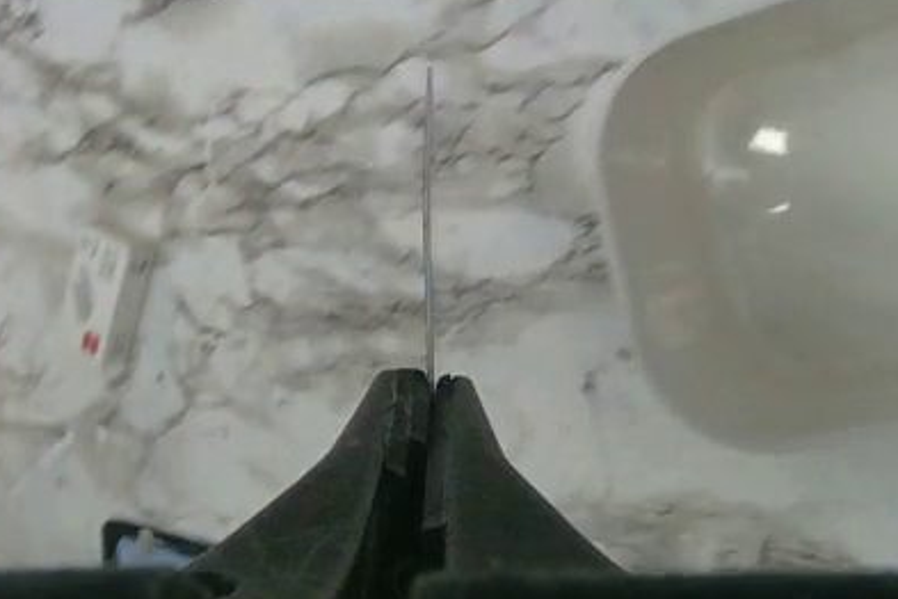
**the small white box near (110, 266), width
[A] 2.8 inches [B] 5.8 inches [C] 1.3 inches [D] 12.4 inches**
C

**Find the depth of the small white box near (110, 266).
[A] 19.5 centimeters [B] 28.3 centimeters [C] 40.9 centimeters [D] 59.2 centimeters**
C

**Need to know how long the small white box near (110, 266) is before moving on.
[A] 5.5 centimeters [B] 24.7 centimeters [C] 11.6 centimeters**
A

